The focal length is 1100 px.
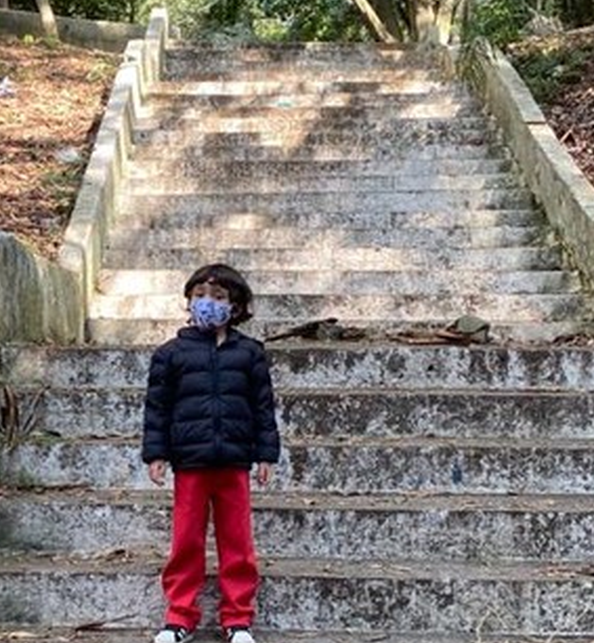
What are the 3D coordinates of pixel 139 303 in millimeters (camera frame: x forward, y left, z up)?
(6418, 926, 105)

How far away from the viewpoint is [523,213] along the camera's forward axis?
744cm

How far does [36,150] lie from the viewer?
9.26 meters

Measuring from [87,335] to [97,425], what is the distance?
5.33 ft

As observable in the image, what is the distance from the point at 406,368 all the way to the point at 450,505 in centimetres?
113

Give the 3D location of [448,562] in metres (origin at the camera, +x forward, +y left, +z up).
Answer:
(3.84, -0.51, -0.83)

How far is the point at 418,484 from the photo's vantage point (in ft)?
13.9

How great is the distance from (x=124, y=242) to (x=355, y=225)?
151 centimetres

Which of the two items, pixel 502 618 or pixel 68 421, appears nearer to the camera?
pixel 502 618

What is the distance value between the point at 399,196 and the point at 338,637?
461 cm

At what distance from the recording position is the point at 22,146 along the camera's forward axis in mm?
9351

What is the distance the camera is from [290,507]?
3916 millimetres

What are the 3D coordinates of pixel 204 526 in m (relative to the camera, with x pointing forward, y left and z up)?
(3.47, 0.29, -0.65)

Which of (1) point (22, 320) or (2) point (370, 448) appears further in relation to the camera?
(1) point (22, 320)

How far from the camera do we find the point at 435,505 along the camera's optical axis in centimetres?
399

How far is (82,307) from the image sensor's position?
20.0 ft

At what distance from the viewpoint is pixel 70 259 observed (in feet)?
19.9

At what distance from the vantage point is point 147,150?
8.54 m

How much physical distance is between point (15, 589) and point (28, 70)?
9527mm

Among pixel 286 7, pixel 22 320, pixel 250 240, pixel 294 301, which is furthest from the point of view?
pixel 286 7

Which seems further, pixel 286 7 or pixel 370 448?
pixel 286 7

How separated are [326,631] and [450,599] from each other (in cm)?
41

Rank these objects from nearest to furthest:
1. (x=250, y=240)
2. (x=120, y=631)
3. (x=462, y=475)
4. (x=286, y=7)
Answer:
(x=120, y=631) → (x=462, y=475) → (x=250, y=240) → (x=286, y=7)
